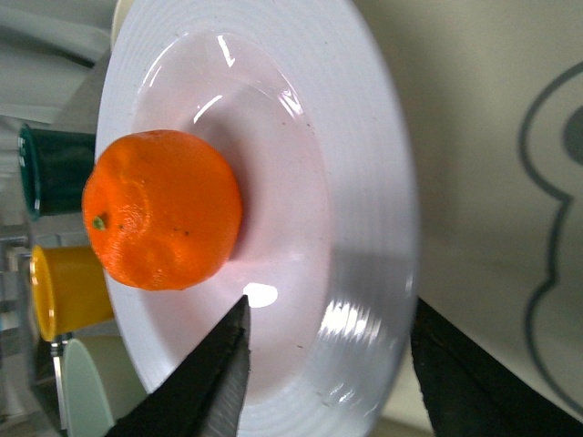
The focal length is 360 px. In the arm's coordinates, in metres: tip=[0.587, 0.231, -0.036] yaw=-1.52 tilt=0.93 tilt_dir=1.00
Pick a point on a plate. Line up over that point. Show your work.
Plate: at (316, 340)
Where the gripper would land: (343, 298)
Offset right in the image ≈ -0.012 m
Offset up in the image ≈ -0.016 m
Image right, in the arm's axes = (cos(yaw), sin(yaw)) = (cos(-1.52), sin(-1.52)) = (0.051, -0.999)
Image up, in the arm's axes = (-sin(yaw), cos(yaw)) = (0.999, 0.051)
Move = offset right · image right + offset up · image up = -0.012 · (0.051, -0.999) + (-0.016) · (0.999, 0.051) = (-0.017, 0.011) m
Target = tip + move = (0.587, 0.231) + (-0.017, 0.011) = (0.570, 0.242) m
Distance to move = √((-0.017)² + 0.011²) = 0.02025 m
Lined up to begin with (within 0.02 m)? 0.02025 ≥ 0.02, so no
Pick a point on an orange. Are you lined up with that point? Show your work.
Orange: at (162, 205)
Where the gripper would land: (343, 298)
Offset right in the image ≈ -0.071 m
Offset up in the image ≈ 0.027 m
Image right, in the arm's axes = (cos(yaw), sin(yaw)) = (cos(-1.52), sin(-1.52)) = (0.051, -0.999)
Image up, in the arm's axes = (-sin(yaw), cos(yaw)) = (0.999, 0.051)
Move = offset right · image right + offset up · image up = -0.071 · (0.051, -0.999) + 0.027 · (0.999, 0.051) = (0.023, 0.072) m
Target = tip + move = (0.587, 0.231) + (0.023, 0.072) = (0.610, 0.303) m
Distance to move = √(0.023² + 0.072²) = 0.076 m
Lined up (within 0.02 m)? 0.076 ≥ 0.02, so no
